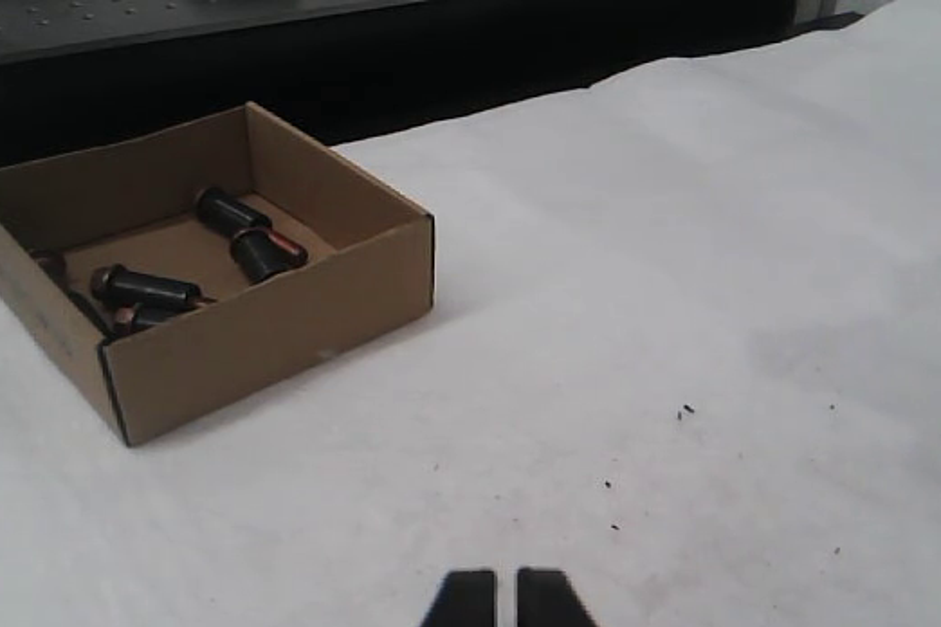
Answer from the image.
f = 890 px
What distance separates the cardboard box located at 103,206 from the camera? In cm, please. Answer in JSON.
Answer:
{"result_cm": 42.7}
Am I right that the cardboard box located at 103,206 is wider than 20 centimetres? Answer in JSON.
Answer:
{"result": false}
